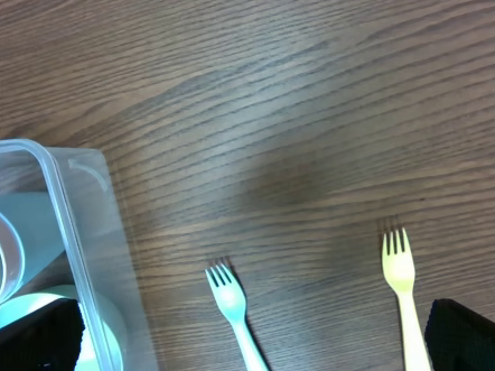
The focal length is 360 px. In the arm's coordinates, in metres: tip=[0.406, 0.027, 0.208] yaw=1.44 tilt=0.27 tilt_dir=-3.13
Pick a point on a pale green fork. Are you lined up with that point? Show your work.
Pale green fork: at (398, 260)
Spot straight below the gripper: (260, 188)
Gap right in the image ≈ 0.115 m
Gap up in the image ≈ -0.059 m
Image right, in the arm's axes = (cos(yaw), sin(yaw)) = (cos(1.44), sin(1.44)) = (0.130, 0.991)
Image up, in the arm's axes = (-sin(yaw), cos(yaw)) = (-0.991, 0.130)
Move = gap right × image right + gap up × image up = 0.115 × (0.130, 0.991) + (-0.059) × (-0.991, 0.130) = (0.073, 0.106) m
Goal = tip + move = (0.406, 0.027) + (0.073, 0.106) = (0.479, 0.133) m
Length of the move = √(0.073² + 0.106²) = 0.129 m
Lined up (within 0.02 m)? 0.129 ≥ 0.02, so no
